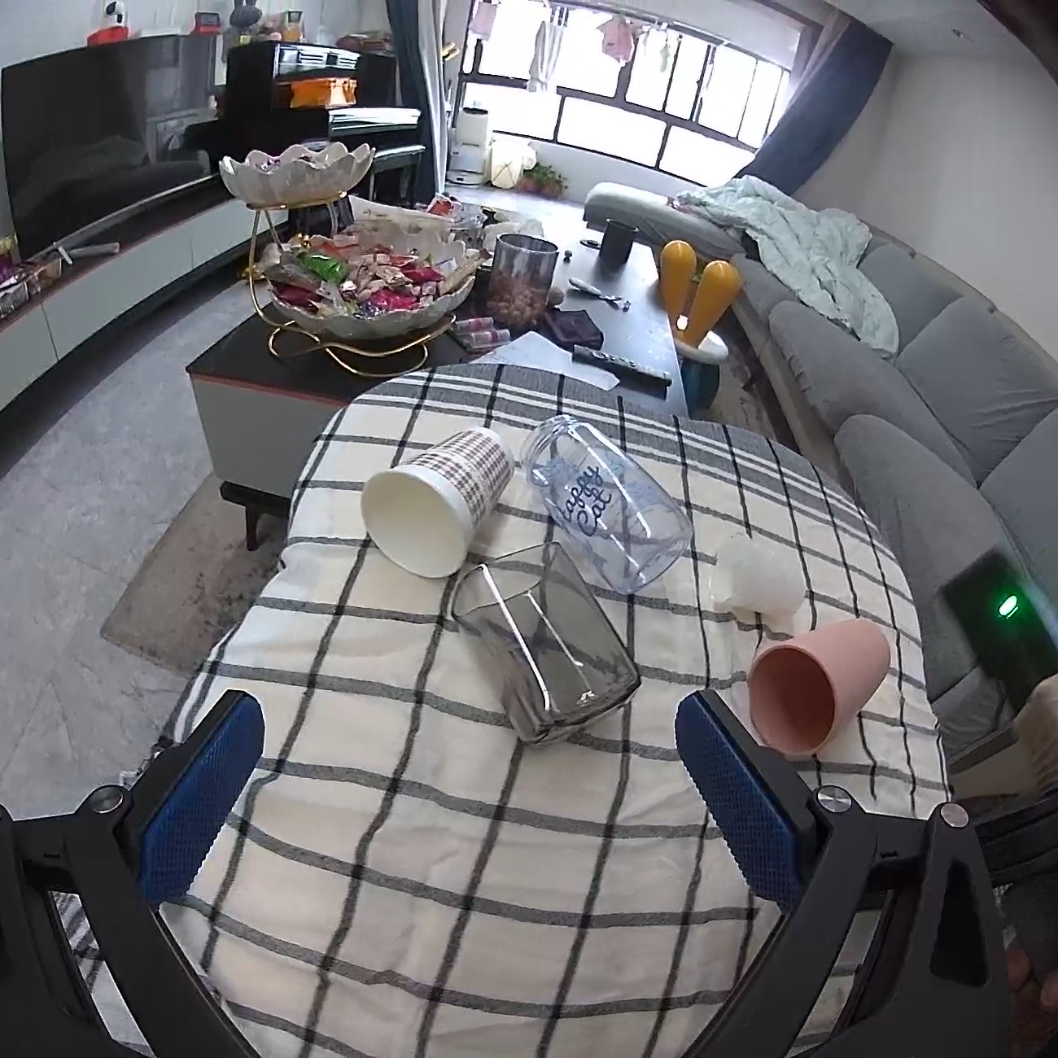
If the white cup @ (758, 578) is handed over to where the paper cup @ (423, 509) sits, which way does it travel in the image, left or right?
left

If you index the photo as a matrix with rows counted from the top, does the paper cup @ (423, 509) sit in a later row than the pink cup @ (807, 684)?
no

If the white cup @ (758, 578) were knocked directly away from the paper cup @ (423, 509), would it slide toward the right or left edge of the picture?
right

